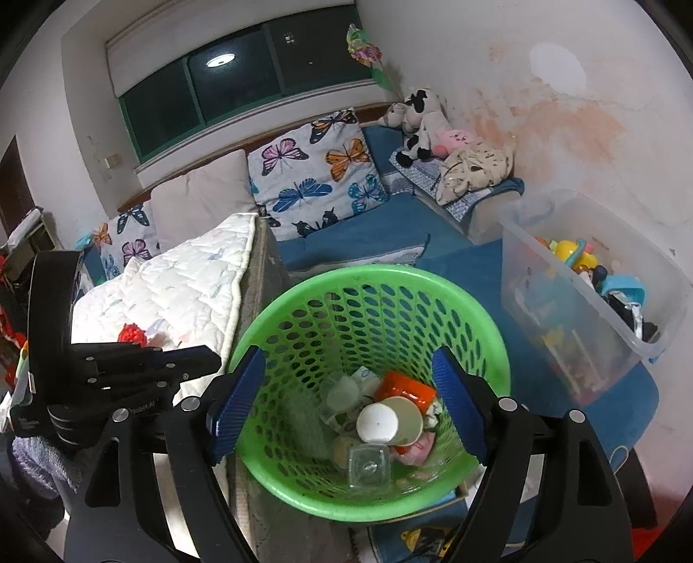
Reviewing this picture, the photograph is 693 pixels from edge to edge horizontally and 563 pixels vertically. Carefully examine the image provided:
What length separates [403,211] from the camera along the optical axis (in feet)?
3.63

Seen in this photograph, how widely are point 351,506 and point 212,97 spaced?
91.60 inches

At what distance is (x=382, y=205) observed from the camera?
1.20 m

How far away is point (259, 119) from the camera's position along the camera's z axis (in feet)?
5.26

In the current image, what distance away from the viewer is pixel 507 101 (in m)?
0.61

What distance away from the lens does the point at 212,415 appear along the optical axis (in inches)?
2.80

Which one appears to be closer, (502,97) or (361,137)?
(502,97)

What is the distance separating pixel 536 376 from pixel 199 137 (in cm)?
227.4

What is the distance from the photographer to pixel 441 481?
14.5 cm

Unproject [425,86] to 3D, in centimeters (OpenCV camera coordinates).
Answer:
(38.6, -96.8, 104.3)

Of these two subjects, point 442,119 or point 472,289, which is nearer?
point 472,289

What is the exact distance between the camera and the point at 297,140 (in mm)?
1054

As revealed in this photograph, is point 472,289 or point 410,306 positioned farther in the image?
point 472,289

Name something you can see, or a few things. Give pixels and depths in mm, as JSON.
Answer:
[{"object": "trash-filled green basket", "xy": [277, 312], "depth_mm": 299}]

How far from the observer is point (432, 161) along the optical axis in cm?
98.6

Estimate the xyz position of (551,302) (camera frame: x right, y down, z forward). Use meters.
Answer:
(0.378, 0.042, 0.391)

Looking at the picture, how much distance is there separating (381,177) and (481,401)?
1314 millimetres

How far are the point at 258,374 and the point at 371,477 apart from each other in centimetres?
20.3
